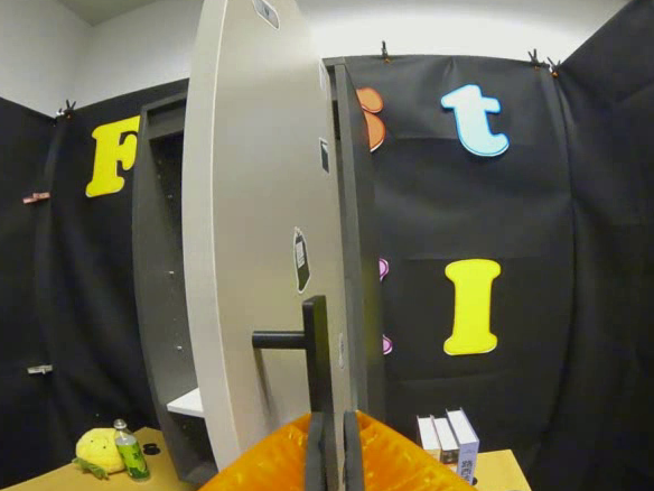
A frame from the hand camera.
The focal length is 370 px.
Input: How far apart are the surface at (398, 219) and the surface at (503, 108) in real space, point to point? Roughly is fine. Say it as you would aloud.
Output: forty-two centimetres
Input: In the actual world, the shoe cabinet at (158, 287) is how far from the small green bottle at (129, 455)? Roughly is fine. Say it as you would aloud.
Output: fifty-one centimetres
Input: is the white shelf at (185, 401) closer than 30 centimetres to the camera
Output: nope
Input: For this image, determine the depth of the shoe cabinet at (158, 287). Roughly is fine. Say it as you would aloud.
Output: fifty-nine centimetres
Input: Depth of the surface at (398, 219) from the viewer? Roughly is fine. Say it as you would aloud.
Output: eighty centimetres
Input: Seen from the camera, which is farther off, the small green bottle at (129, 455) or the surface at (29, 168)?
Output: the surface at (29, 168)
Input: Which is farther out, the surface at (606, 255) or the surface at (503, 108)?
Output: the surface at (503, 108)
